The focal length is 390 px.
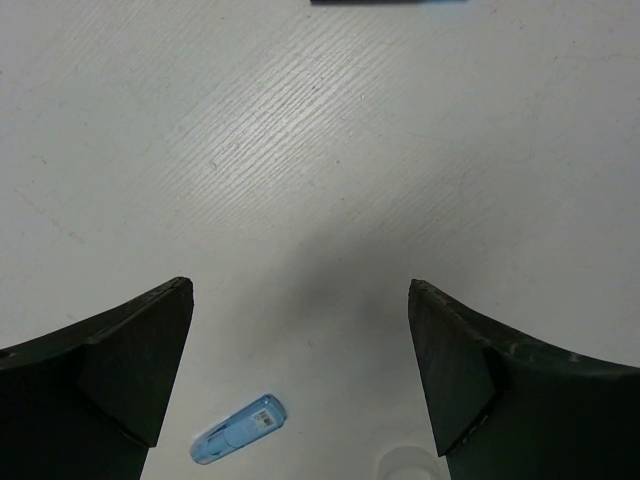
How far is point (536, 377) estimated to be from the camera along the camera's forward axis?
0.203ft

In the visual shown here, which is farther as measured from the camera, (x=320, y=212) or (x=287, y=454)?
(x=287, y=454)

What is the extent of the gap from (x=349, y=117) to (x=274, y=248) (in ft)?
0.355

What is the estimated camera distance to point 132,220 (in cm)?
29.3

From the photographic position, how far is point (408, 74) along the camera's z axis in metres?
0.268

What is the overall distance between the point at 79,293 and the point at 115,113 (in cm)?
14.1

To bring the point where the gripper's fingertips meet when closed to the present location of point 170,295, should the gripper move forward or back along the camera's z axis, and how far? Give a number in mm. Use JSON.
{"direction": "back", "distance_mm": 22}

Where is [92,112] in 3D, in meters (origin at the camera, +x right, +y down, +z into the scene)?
(-0.159, -0.095, 0.280)

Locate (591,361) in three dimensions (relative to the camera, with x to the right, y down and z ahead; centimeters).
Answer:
(5.3, 2.3, 7.4)

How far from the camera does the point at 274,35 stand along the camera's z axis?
0.874ft

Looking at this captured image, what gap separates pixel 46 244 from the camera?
0.299 m

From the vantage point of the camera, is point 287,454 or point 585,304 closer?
point 585,304

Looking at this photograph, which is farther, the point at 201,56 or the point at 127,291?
the point at 127,291

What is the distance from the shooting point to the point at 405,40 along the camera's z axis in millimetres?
264

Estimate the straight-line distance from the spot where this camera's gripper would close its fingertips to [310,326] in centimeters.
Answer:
16.0

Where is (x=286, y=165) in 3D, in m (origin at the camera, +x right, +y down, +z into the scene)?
(-0.019, -0.056, 0.282)

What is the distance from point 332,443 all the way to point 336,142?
23.9cm

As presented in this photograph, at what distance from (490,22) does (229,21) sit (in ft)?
0.577

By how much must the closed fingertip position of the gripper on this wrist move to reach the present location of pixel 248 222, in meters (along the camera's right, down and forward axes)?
(-0.042, -0.032, 0.141)

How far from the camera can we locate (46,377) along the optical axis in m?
0.070

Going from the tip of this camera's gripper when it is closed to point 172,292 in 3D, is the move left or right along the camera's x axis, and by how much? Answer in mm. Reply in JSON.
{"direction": "left", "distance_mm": 41}

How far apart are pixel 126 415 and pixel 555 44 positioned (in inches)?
12.55

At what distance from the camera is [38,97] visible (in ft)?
0.918

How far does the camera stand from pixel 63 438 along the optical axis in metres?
0.075

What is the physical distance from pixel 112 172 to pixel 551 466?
1.001 feet
